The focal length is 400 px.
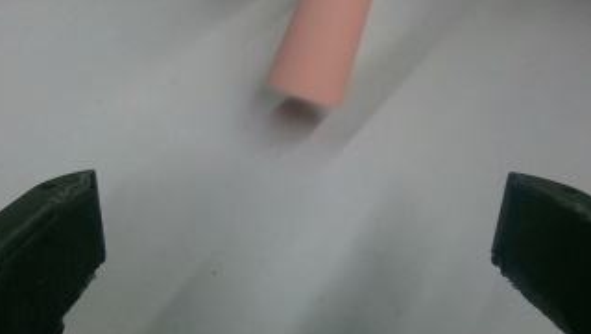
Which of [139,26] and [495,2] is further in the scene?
[495,2]

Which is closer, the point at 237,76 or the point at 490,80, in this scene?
the point at 237,76

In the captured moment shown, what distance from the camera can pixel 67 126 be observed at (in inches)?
5.95

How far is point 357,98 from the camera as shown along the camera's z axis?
0.182 metres

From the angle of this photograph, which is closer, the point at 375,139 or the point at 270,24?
the point at 375,139

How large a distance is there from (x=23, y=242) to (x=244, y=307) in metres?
0.079

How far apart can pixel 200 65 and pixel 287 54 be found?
5.7 cm

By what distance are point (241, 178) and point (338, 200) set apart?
3.8 centimetres

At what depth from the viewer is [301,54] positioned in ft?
0.450

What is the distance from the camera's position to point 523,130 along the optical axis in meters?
0.187

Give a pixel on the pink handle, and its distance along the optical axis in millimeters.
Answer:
(327, 28), 137 millimeters

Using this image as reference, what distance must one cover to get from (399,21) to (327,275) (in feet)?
0.491

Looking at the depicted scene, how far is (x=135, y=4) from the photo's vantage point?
0.197 meters

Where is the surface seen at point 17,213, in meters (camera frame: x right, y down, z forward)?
(-0.047, 0.008, 0.065)

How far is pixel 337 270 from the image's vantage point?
5.39 inches

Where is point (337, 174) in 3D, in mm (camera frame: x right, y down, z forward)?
(16, 3, 159)

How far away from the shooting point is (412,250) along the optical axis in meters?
0.146

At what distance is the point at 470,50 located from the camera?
21.4cm
